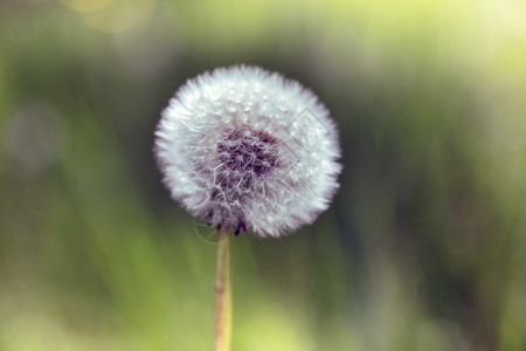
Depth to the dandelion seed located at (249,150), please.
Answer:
Approx. 15.0 cm
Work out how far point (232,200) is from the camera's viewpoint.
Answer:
Approx. 14.8 cm
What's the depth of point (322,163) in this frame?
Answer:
Approx. 15.5 cm
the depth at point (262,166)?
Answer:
Approx. 15.1 cm
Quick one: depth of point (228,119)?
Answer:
Approx. 15.4 cm
